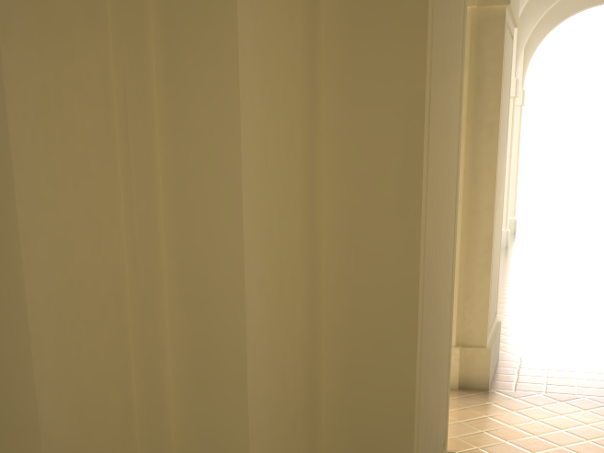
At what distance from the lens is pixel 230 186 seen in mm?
2792

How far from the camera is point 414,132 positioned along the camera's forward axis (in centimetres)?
359

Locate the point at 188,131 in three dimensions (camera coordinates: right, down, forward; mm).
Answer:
(-384, -310, 2820)

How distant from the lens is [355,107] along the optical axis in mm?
3660

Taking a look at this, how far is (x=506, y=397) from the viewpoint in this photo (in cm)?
774

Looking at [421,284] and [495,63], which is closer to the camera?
[421,284]

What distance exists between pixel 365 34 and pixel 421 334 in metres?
1.34

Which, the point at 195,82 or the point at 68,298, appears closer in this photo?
the point at 68,298

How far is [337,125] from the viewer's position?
3.69 m

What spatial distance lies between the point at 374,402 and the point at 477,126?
470 centimetres

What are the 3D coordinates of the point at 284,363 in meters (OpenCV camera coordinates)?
(-0.07, 0.55, 3.24)

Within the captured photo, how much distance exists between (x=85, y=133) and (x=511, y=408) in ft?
19.3

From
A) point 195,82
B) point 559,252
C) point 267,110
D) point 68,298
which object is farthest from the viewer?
point 559,252

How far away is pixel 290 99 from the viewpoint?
129 inches

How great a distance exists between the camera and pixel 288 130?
3245mm

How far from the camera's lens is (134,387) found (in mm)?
2737

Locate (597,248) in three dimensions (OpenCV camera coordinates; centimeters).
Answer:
(725, 56, 2015)

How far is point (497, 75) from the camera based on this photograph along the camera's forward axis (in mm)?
7832

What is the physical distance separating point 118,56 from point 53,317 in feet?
2.83

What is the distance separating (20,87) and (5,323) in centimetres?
62

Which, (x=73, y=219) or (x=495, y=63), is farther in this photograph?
(x=495, y=63)

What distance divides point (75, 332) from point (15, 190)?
1.57 ft

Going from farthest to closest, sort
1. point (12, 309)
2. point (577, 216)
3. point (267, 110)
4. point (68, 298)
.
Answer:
point (577, 216)
point (267, 110)
point (68, 298)
point (12, 309)
